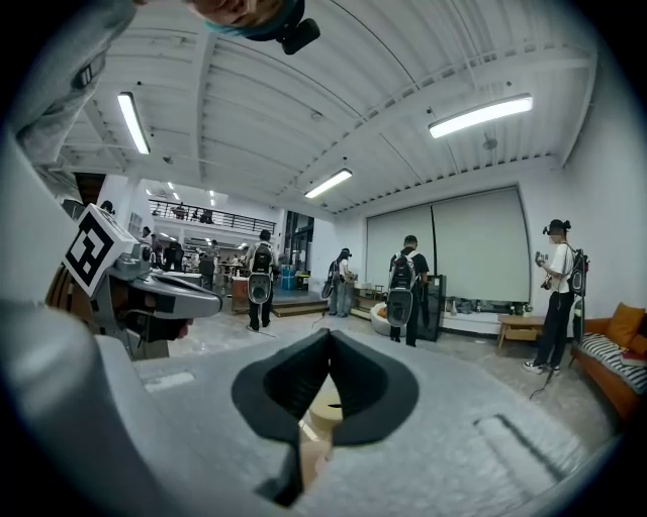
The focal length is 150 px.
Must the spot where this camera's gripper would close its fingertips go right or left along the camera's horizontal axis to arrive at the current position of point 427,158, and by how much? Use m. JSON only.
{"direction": "right", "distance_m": 1.742}

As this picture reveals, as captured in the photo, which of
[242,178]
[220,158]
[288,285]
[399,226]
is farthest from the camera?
[288,285]

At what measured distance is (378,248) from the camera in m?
4.052

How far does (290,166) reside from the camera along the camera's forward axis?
8.893 feet

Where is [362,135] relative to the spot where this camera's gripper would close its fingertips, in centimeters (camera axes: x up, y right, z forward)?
(166.1, 49.0, 161.4)

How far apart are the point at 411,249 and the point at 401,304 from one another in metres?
0.760

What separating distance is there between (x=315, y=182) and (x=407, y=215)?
2349 millimetres

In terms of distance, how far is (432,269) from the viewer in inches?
112.94

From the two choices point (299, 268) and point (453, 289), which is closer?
point (453, 289)

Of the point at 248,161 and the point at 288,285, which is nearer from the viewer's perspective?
the point at 248,161

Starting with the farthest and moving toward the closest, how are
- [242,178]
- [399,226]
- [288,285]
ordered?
1. [288,285]
2. [399,226]
3. [242,178]

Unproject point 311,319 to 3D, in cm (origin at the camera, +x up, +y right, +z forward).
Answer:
(-148.3, -33.6, 329.3)

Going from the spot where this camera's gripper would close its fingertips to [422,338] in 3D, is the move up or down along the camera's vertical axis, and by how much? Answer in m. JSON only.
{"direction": "down", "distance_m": 1.390}

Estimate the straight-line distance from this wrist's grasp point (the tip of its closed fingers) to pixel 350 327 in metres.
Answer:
3.174

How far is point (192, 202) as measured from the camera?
572.9 centimetres

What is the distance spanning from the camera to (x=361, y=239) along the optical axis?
4320mm

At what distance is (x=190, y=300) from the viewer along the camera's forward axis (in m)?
0.150

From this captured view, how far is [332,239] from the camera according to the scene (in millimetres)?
5355

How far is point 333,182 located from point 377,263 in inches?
96.67

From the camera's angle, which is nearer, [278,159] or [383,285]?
[278,159]

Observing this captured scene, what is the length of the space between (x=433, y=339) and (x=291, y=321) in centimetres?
270.8

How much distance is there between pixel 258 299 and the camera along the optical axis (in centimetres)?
239.4

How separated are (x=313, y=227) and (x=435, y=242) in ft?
14.897

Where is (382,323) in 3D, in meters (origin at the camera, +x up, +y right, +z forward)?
(-1.230, 0.994, 2.478)

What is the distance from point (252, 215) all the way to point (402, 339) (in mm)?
7483

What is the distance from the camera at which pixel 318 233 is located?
5969 mm

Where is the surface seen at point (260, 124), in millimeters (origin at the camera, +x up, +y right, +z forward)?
(1862, -948, 1680)
